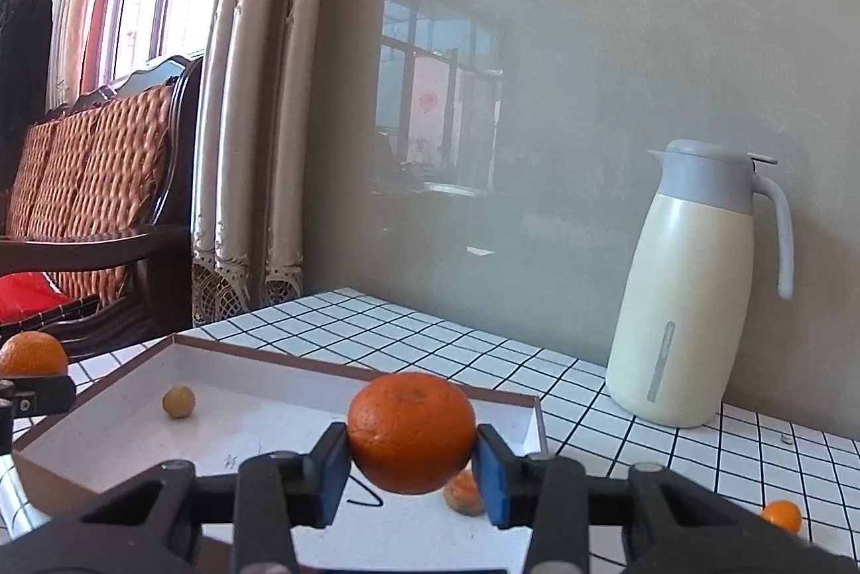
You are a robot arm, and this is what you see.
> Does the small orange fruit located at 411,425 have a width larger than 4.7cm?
No
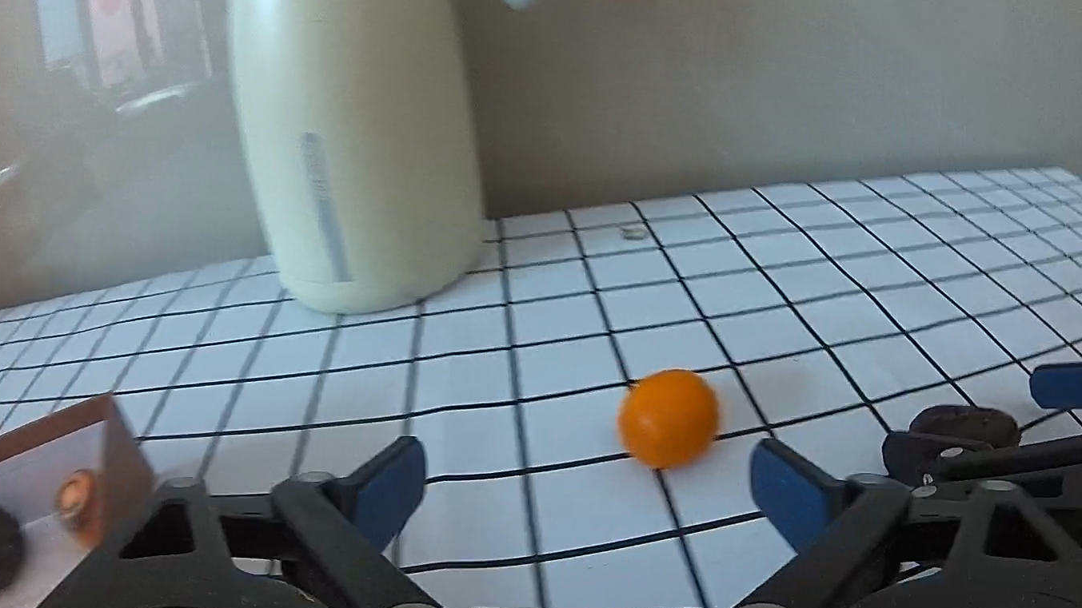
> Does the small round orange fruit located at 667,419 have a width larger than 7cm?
No
